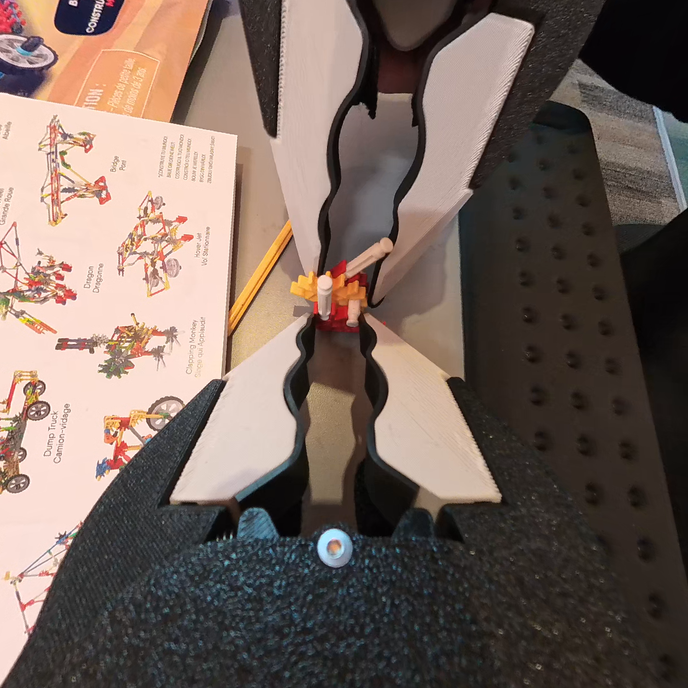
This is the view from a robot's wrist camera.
Question: Point (318, 370) from point (346, 439), distance?
[A] 68 millimetres
[B] 37 millimetres
Answer: B

Question: Point (226, 476) from point (214, 223), distance?
[A] 81 millimetres
[B] 131 millimetres
Answer: B

Question: Point (529, 69) from point (178, 92), distance?
[A] 361 millimetres
[B] 183 millimetres
Answer: B

Question: Check which of point (178, 92) and point (214, 223) is farther from the camera.
[A] point (214, 223)
[B] point (178, 92)
Answer: B

Question: how far away is point (529, 69) from the camera in this shot
[A] 390 millimetres
[B] 187 millimetres
[C] 89 millimetres
[D] 43 millimetres
Answer: C

Question: For this image, is point (226, 476) less than 200 millimetres away from the camera?
[A] Yes
[B] No
Answer: A

